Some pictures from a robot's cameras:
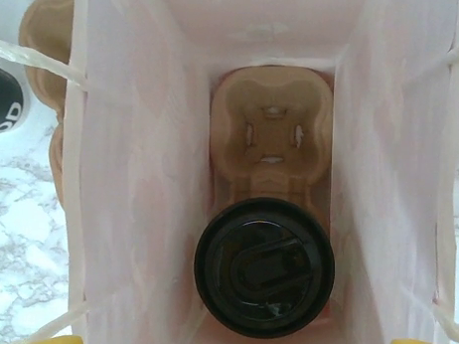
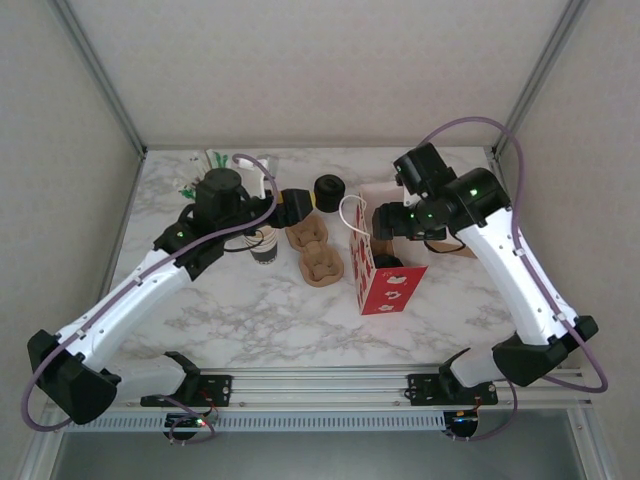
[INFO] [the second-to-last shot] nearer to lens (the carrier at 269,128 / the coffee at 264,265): the coffee
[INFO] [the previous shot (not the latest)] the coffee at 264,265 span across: 8.6 cm
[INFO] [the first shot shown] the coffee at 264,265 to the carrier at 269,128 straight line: 17.5 cm
